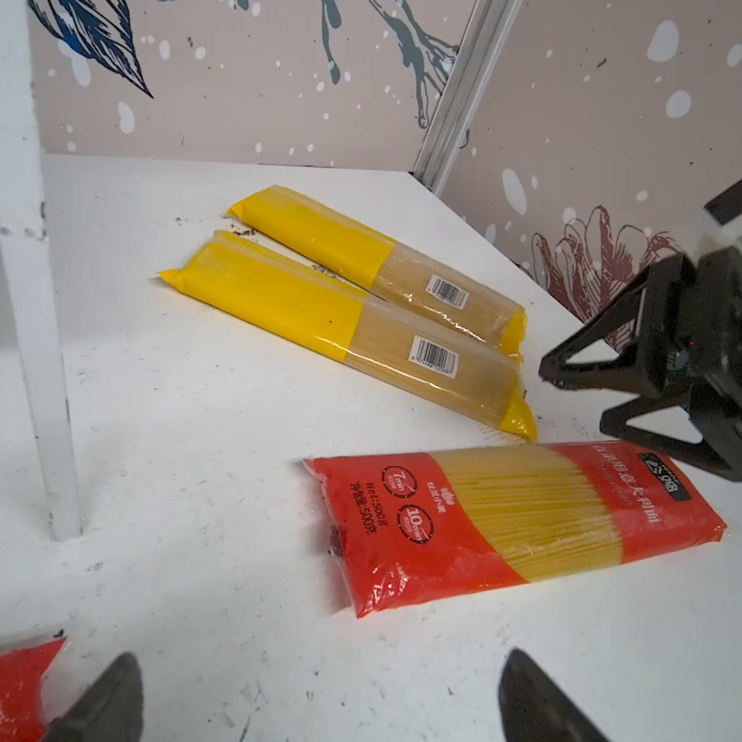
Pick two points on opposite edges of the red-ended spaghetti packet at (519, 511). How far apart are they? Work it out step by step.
Actual size ≈ 8.4 cm
Edge pixels: (506, 447), (533, 580)
Size in pixels = sqrt((533 - 506)^2 + (580 - 447)^2) = 136 px
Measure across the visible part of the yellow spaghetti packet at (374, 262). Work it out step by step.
Actual size ≈ 28.8 cm
Edge pixels: (246, 199), (524, 336)
Size in pixels = sqrt((524 - 246)^2 + (336 - 199)^2) = 310 px
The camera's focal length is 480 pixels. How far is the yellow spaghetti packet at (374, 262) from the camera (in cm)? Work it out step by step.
Distance from the camera = focal length * actual size / size in pixels = 480 * 28.8 / 310 = 44.6 cm
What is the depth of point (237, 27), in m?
0.515
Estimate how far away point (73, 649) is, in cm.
20.1
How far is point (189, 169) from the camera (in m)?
0.522
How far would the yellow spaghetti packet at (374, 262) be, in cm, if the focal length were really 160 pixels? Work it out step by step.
Distance from the camera = focal length * actual size / size in pixels = 160 * 28.8 / 310 = 14.9 cm
